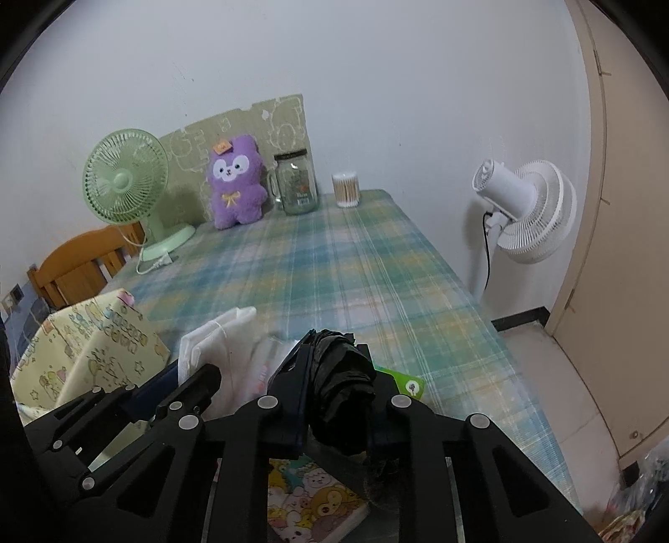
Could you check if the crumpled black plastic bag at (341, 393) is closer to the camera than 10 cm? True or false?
True.
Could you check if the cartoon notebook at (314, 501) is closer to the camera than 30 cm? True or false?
True.
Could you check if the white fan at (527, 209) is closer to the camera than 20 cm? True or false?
False.
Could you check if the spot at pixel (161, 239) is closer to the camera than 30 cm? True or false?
False.
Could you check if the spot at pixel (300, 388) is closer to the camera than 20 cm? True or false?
True.
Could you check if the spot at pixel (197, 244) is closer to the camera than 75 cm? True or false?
True.
